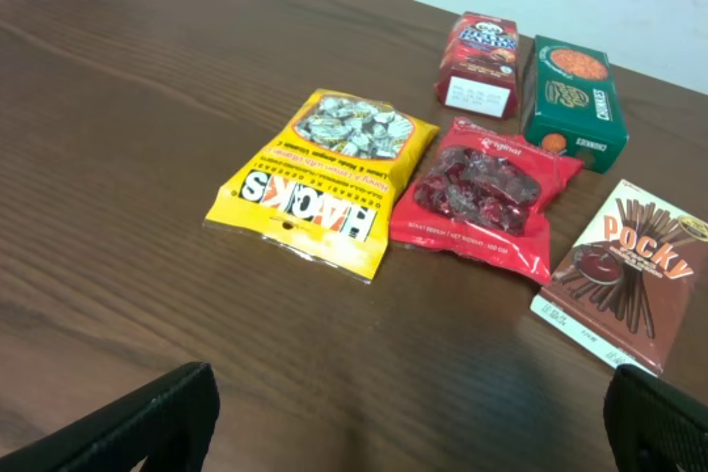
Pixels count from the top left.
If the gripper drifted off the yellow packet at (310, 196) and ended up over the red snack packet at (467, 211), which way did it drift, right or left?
Right

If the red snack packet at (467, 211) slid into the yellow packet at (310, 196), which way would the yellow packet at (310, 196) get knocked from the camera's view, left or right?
Left

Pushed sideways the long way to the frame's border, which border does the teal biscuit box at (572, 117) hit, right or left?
Left

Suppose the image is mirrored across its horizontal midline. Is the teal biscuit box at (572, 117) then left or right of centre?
Right

